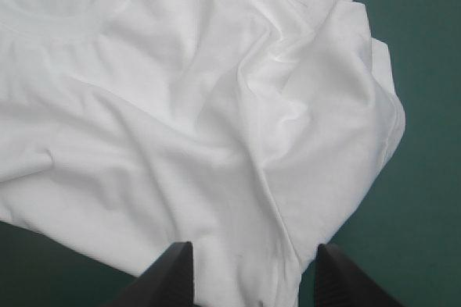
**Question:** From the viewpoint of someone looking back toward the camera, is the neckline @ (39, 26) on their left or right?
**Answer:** right

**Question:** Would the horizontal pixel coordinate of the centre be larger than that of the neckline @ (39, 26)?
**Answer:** yes

